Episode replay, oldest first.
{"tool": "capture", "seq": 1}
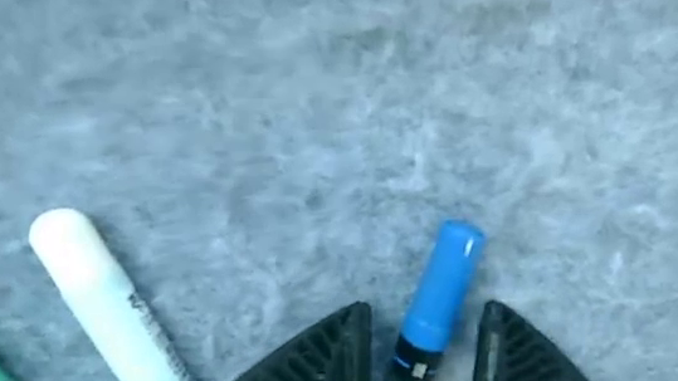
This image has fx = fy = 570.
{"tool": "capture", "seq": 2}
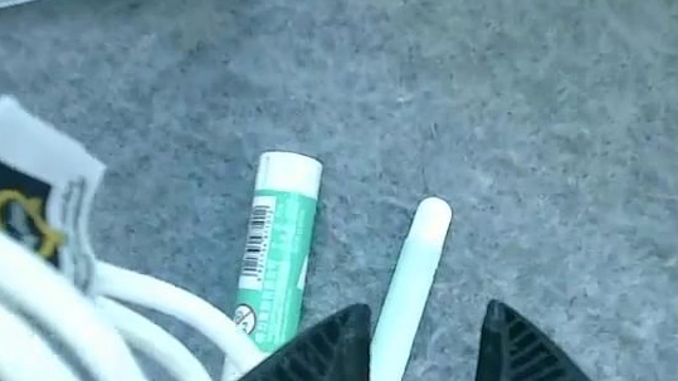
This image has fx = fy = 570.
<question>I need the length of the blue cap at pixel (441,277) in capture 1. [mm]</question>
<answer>27 mm</answer>
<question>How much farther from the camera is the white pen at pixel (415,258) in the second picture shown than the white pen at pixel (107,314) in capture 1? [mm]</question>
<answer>56 mm</answer>
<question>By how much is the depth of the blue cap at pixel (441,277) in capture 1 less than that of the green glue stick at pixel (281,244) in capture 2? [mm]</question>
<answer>56 mm</answer>
